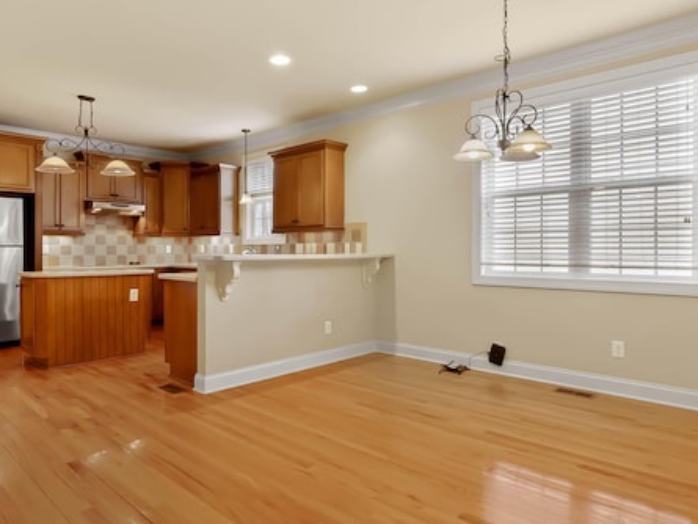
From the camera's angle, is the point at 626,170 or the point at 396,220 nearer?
the point at 626,170

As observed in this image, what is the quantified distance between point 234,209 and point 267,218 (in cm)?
68

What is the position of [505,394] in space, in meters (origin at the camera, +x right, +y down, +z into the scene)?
(1.17, 0.99, 3.71)

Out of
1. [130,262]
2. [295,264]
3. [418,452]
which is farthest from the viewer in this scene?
[130,262]

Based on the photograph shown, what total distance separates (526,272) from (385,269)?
4.94ft

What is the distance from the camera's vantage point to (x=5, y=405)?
343 cm

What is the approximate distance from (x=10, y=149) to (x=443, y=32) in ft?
16.4

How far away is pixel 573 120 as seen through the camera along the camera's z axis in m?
3.89

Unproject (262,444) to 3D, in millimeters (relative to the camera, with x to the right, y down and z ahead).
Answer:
(-489, 1031, 2781)

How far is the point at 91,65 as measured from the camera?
158 inches

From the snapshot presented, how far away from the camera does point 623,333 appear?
3.65 meters

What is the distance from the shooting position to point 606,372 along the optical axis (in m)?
3.73

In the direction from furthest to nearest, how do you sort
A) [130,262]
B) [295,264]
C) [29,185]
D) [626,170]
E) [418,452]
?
[130,262], [29,185], [295,264], [626,170], [418,452]

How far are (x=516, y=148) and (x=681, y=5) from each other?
5.41ft

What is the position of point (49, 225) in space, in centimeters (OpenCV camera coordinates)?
(-367, -45, 596)

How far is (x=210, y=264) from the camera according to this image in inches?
149

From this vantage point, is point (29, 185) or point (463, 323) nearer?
point (463, 323)

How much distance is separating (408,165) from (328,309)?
163cm

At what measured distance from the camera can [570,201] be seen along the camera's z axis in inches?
154

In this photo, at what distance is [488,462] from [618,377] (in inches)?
66.8

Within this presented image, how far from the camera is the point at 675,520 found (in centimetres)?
201

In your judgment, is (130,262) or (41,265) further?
(130,262)

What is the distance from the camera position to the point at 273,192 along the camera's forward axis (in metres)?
5.85
